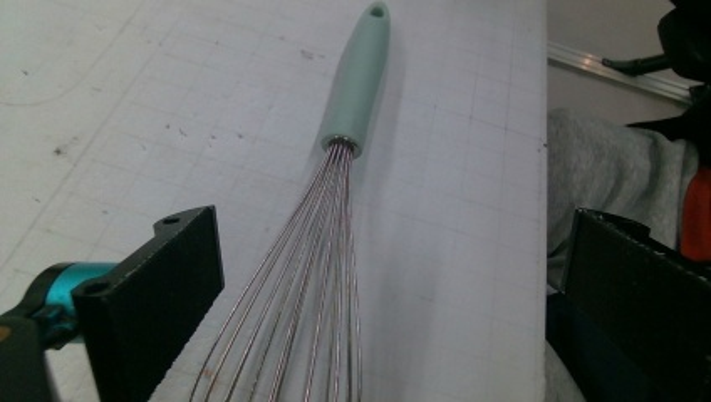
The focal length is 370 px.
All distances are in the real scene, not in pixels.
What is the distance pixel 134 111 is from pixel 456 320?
202 millimetres

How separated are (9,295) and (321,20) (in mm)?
226

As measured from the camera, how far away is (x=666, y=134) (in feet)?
1.241

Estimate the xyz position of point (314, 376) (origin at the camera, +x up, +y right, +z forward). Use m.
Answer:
(-0.075, -0.018, 0.156)

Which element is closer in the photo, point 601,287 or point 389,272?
point 601,287

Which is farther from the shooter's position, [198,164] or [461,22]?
[461,22]

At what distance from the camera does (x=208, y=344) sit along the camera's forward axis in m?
0.155

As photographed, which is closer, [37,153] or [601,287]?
[601,287]

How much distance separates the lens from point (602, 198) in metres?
0.338

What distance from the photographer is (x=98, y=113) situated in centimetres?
19.5

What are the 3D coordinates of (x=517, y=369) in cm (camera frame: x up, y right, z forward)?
(-7.9, 7.5, 16.9)

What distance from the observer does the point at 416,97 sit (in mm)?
231

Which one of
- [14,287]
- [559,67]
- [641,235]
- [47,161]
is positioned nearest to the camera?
[641,235]

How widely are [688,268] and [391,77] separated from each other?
0.199m

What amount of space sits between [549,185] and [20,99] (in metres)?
0.393

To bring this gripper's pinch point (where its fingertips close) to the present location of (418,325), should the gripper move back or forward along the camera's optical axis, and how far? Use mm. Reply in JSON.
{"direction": "forward", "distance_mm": 58}

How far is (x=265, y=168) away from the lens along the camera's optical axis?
0.639ft

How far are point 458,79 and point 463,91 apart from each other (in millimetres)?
10

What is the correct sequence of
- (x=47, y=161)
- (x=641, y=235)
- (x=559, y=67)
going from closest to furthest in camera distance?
(x=641, y=235) < (x=47, y=161) < (x=559, y=67)

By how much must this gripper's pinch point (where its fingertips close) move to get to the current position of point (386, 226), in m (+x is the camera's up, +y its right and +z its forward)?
(-0.006, 0.006, 0.077)

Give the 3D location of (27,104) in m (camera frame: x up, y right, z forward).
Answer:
(0.051, -0.173, 0.191)

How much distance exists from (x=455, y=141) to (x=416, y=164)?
3.2cm

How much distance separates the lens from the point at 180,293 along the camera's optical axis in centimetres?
7.4

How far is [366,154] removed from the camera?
20.8 cm

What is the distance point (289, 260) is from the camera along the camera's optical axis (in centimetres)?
17.5

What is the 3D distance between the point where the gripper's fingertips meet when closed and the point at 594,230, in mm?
55

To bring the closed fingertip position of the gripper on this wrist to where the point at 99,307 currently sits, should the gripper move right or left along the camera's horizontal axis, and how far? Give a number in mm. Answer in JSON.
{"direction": "left", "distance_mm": 49}
